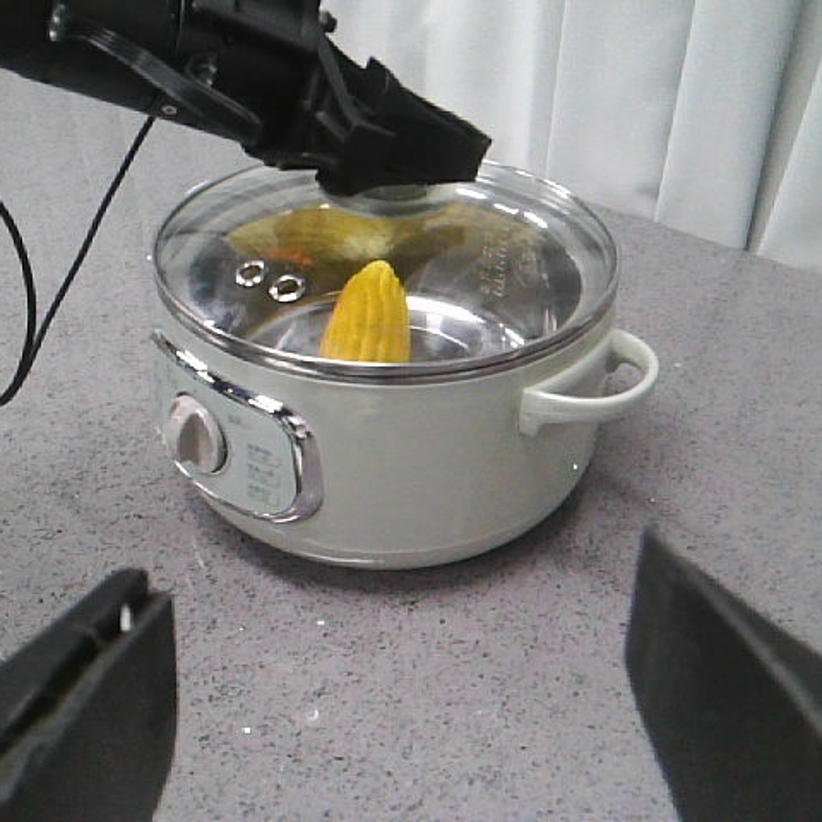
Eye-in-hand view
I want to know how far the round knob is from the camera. 39.0 cm
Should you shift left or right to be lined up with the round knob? left
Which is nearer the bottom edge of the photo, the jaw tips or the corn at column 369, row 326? the jaw tips
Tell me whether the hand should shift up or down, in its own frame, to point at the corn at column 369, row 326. down
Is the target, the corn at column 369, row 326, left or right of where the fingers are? left
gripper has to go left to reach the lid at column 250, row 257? yep
